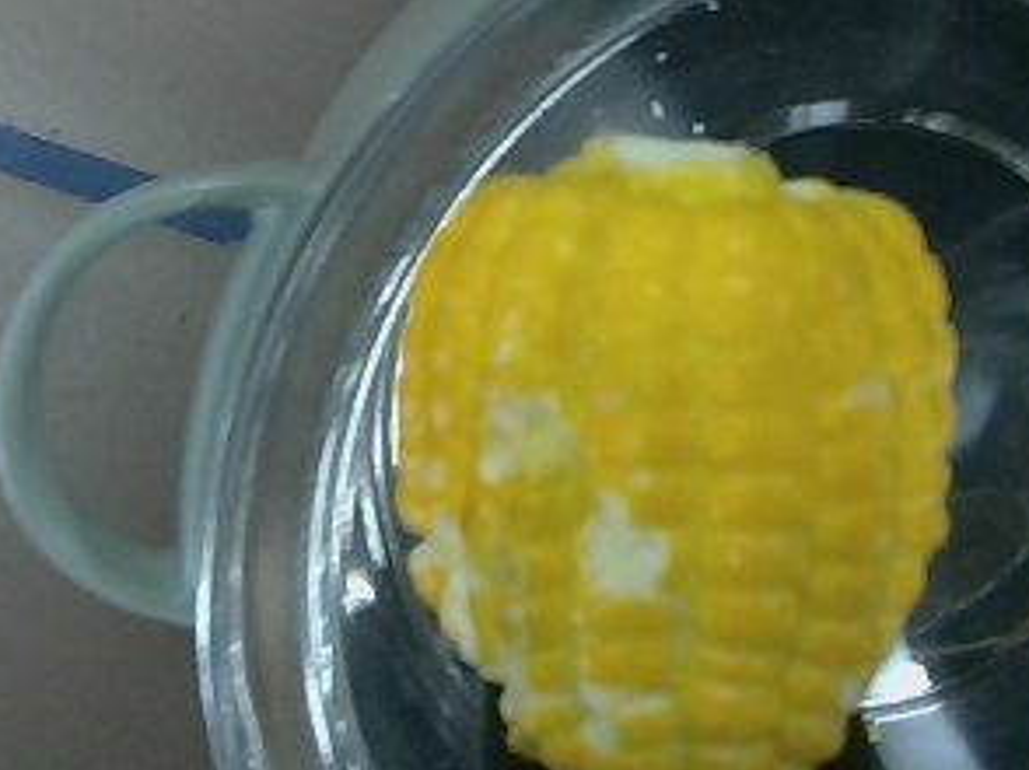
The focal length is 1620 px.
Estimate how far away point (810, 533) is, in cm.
13.1
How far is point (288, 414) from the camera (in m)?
0.24
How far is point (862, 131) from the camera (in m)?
0.34
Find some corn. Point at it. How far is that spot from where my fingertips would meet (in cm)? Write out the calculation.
Where the fingertips would meet: pixel (657, 749), depth ≈ 16.0 cm
Corn: pixel (673, 386), depth ≈ 13.0 cm
Ahead = object depth − fingertip depth = 13.0 − 16.0 = -3.0 cm
Right of the fingertips ≈ -0.1 cm
Down from the fingertips ≈ -4.0 cm
Distance = √(ahead² + right² + down²) = √((-3.0)² + (-0.1)² + (-4.0)²) = 5.0 cm
